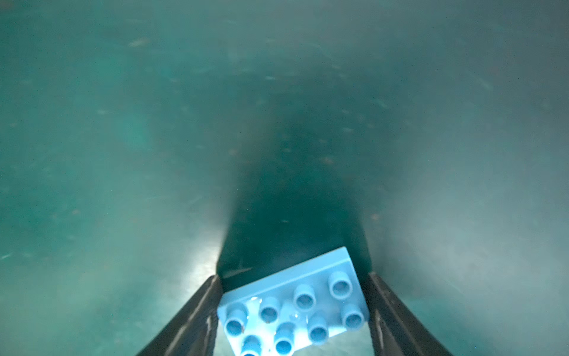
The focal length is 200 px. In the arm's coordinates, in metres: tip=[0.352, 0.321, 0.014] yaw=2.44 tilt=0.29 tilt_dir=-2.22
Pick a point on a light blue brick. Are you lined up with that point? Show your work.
Light blue brick: at (295, 304)
Spot straight below the gripper: (287, 289)
Gap right in the image: about 0.004 m
Gap up in the image: about 0.008 m, after correcting for the viewing angle (in raw pixels, the point is below the landing spot)
Image right, in the arm's axes = (cos(yaw), sin(yaw)) = (cos(2.44), sin(2.44)) = (-0.764, 0.645)
Image up, in the arm's axes = (-sin(yaw), cos(yaw)) = (-0.645, -0.764)
Move = gap right * image right + gap up * image up = 0.004 * (-0.764, 0.645) + 0.008 * (-0.645, -0.764) = (-0.008, -0.004) m
Target = tip + move = (0.352, 0.321) + (-0.008, -0.004) = (0.344, 0.317) m
Distance to move = sqrt((-0.008)^2 + (-0.004)^2) = 0.009 m
Lined up (within 0.02 m)? 0.009 < 0.02, so yes
